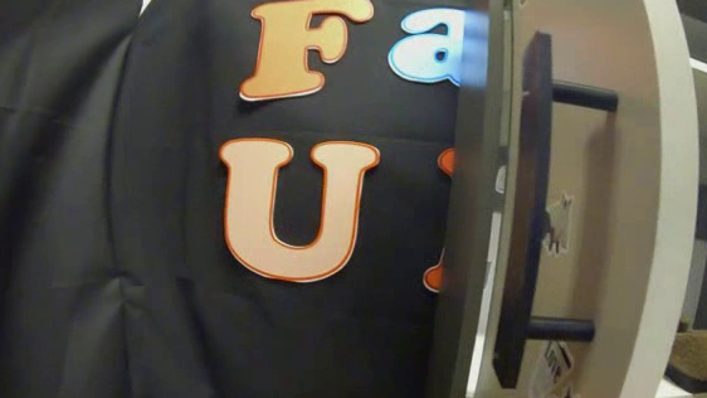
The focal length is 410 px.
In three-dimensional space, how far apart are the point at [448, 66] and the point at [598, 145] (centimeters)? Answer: 67 cm.
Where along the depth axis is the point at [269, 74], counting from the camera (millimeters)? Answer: 786 mm.
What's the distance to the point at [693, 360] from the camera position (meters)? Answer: 0.30 m.
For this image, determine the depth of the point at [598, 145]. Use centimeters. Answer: 14 cm.
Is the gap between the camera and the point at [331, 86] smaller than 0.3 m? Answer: No.
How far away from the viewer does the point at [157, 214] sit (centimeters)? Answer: 76 cm.
